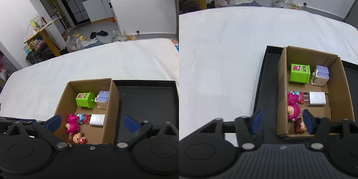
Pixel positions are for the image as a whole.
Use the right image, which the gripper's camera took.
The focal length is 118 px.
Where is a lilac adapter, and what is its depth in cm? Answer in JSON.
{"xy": [321, 75], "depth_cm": 30.6}
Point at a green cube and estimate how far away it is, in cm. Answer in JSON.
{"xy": [300, 73], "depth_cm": 29.0}
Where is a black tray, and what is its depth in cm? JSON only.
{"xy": [265, 81], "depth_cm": 32.7}
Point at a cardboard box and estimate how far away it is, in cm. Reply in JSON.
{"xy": [347, 89], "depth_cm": 25.4}
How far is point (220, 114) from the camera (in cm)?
26.5
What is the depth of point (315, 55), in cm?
29.2
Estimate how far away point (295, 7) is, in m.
1.163
